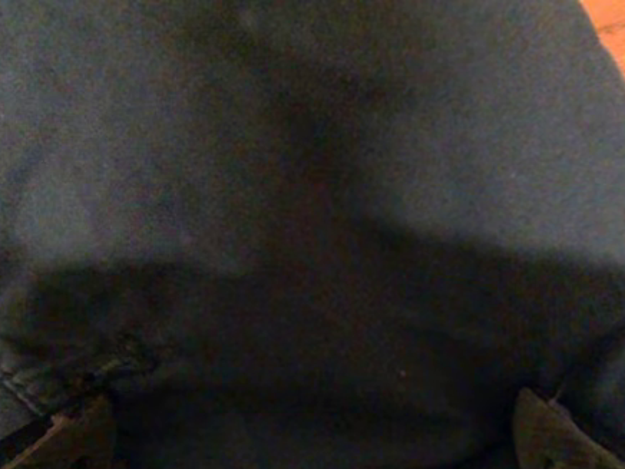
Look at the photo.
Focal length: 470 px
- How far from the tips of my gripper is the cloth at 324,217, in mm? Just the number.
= 45
